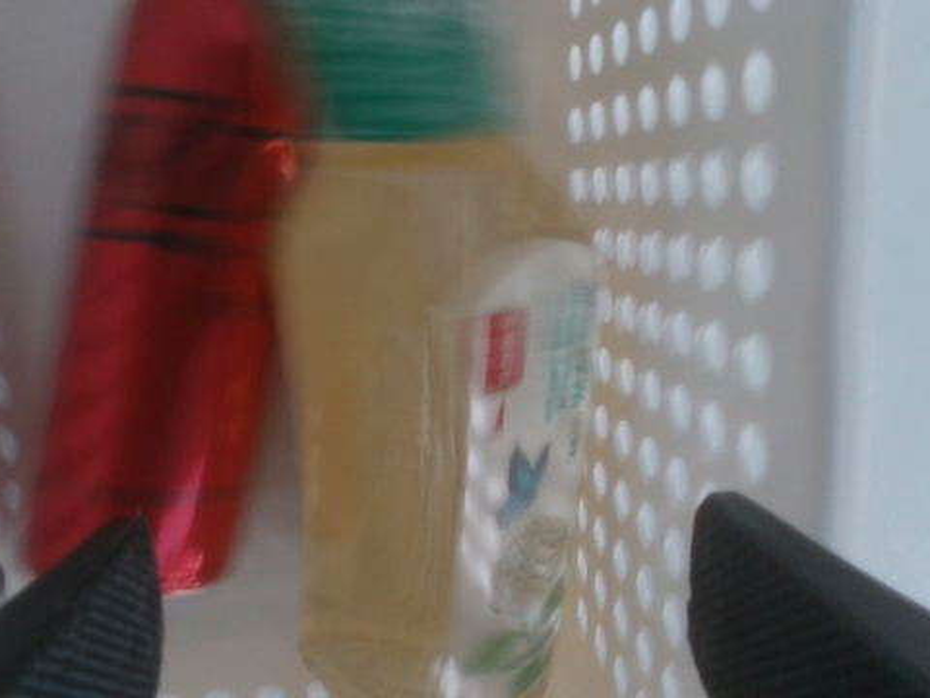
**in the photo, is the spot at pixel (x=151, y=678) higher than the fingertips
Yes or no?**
No

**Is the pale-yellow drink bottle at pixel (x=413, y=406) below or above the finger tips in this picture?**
Above

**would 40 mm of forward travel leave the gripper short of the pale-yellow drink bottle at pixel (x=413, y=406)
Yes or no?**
Yes

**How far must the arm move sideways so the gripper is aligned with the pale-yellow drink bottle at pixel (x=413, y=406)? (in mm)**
Left: 2 mm

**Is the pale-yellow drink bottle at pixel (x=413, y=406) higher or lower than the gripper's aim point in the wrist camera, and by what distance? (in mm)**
Up: 2 mm

